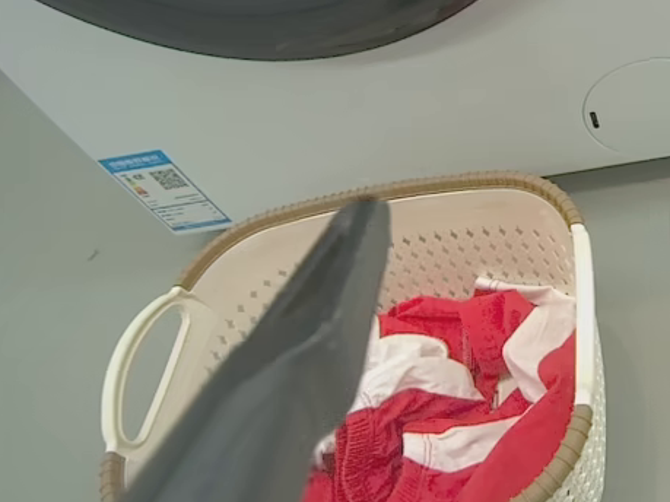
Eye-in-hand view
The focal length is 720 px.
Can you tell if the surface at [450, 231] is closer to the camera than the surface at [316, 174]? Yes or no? Yes.
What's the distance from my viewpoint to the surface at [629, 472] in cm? 44.1
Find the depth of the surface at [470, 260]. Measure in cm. 52.9
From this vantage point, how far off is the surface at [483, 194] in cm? 47.3
